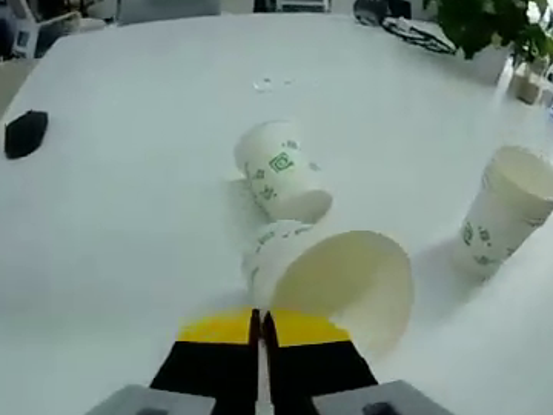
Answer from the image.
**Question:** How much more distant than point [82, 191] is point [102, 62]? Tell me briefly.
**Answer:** The distance from the camera to point [102, 62] exceeds that to point [82, 191] by 10.7 inches.

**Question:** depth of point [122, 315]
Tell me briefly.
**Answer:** The distance between the lens and point [122, 315] is 8.8 inches.

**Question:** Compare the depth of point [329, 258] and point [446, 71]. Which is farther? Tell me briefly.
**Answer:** From the camera's viewpoint, the farther of point [329, 258] and point [446, 71] is point [446, 71].

